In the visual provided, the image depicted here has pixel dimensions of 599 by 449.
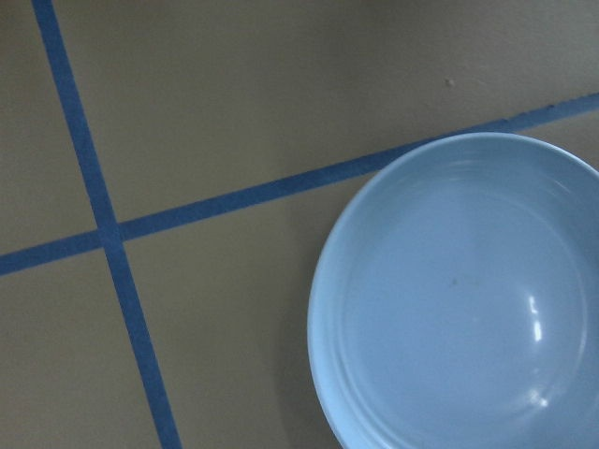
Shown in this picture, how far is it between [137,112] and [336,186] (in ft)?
0.38

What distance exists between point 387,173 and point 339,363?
0.10 m

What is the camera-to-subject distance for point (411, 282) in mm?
240

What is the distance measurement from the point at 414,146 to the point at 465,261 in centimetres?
7.1

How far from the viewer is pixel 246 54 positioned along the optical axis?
24.1cm

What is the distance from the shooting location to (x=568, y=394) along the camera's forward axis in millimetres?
245

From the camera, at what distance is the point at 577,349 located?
247 millimetres

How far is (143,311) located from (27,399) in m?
0.07

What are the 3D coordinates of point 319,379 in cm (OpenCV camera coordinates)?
(1.0, 7.8, 22.3)

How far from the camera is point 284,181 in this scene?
0.794 ft

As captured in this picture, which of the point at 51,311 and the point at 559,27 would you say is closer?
the point at 51,311

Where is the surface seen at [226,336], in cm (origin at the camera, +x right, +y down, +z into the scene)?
(-4.0, 6.0, 23.7)

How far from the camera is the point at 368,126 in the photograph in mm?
248

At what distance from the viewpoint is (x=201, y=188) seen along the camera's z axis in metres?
0.24

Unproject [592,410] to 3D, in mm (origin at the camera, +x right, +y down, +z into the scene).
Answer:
(163, 102, 241)

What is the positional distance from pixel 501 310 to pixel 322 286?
0.10m

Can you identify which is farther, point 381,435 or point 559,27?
point 559,27

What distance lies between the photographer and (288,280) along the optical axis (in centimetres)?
24.2

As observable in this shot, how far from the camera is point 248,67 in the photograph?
0.791 feet

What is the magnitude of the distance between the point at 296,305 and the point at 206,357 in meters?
0.06

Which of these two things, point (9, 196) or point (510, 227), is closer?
point (9, 196)
